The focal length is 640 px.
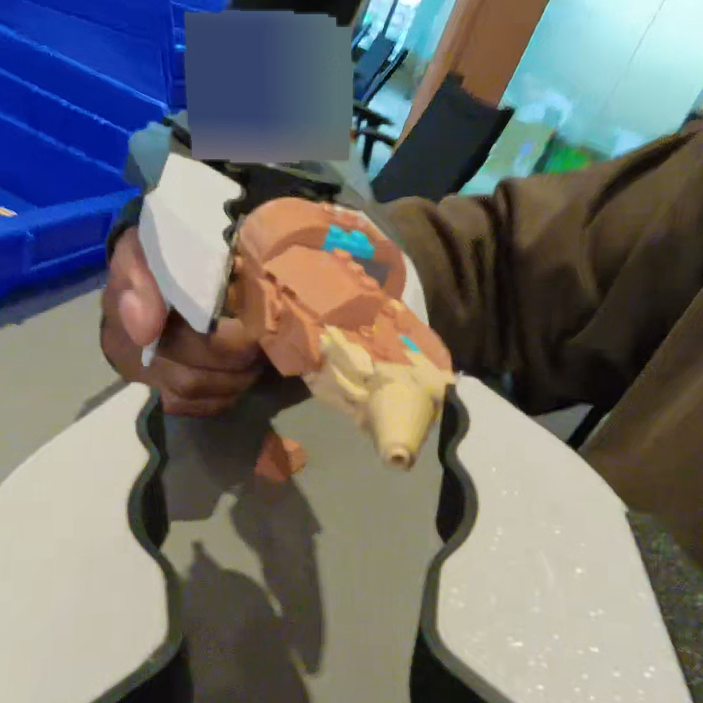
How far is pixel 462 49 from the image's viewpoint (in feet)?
5.577

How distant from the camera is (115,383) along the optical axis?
32.3 centimetres

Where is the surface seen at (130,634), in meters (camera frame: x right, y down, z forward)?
(-0.026, 0.033, 0.068)

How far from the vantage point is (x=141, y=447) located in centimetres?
10.2

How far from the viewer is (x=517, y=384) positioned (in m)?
0.501

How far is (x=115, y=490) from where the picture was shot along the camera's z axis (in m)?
0.091

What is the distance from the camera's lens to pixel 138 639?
67mm

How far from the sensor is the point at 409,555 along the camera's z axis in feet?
0.987

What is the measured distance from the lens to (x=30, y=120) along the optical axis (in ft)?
1.478

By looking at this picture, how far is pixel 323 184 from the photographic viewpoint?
0.262 meters

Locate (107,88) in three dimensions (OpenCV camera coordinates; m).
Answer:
(-0.165, -0.167, 0.436)

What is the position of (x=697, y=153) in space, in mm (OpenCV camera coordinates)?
(197, -109, 410)
